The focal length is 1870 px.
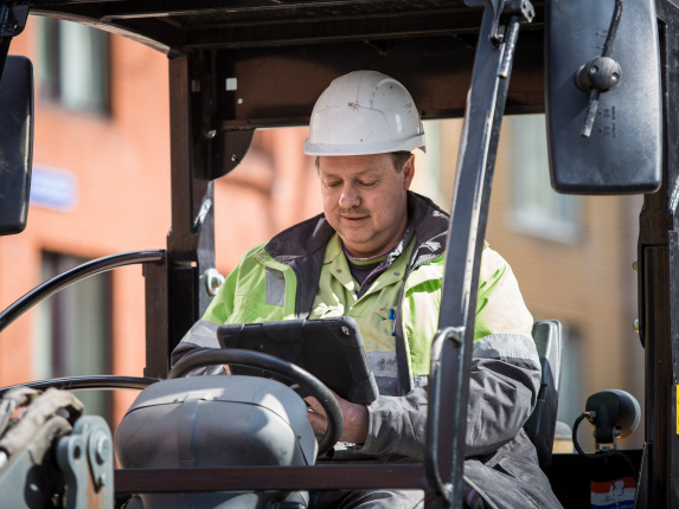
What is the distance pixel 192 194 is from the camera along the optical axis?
6.70 m

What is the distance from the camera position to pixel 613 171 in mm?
3984

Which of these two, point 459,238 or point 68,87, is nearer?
point 459,238

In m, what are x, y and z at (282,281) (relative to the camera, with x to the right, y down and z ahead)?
(-0.18, 0.09, 6.00)

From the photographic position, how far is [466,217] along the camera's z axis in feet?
12.1

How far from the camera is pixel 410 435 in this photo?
15.4 ft

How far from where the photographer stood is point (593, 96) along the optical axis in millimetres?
4004

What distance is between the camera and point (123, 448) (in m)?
3.99

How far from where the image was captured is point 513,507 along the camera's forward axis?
4806 millimetres

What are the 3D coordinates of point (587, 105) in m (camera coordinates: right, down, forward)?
(0.53, -0.32, 4.03)

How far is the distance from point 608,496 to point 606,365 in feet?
78.6

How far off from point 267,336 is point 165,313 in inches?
83.8

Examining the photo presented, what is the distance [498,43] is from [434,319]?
158 cm

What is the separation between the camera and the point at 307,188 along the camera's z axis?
893 inches

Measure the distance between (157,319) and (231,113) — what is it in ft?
2.62

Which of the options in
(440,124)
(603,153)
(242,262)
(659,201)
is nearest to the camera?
(603,153)

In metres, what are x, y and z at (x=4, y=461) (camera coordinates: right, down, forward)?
(-0.53, 0.33, 2.95)

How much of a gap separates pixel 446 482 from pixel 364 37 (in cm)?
303

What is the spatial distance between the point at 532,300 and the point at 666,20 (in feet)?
73.6

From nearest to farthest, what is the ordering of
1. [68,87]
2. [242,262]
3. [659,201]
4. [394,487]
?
[394,487]
[659,201]
[242,262]
[68,87]

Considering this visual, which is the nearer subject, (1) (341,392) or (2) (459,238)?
(2) (459,238)

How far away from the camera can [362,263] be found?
247 inches

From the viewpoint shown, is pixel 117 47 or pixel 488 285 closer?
pixel 488 285
